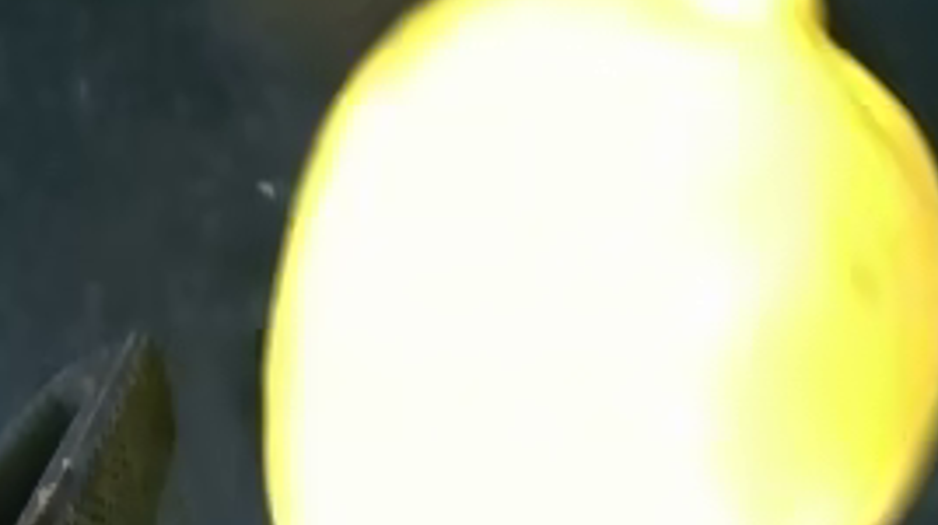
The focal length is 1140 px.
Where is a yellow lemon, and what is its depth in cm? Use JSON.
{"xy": [610, 334], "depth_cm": 9.3}
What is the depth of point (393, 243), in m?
0.10
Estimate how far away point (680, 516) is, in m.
0.10
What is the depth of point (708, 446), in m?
0.10
